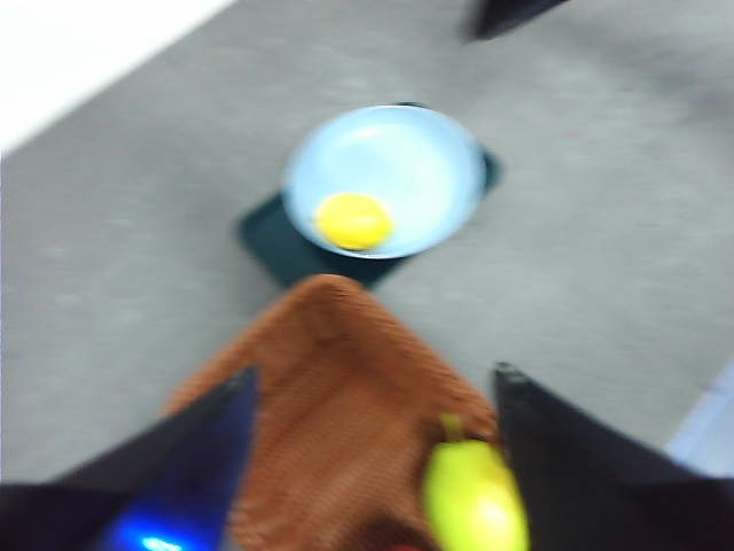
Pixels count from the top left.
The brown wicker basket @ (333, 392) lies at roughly 0.468 meters from the camera.
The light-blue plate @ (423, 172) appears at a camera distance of 0.584 meters.
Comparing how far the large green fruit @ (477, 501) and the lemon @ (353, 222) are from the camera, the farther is the lemon.
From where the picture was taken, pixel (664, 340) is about 0.460 meters away.
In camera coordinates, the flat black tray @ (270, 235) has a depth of 0.568 meters.
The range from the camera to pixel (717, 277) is 0.483 meters.
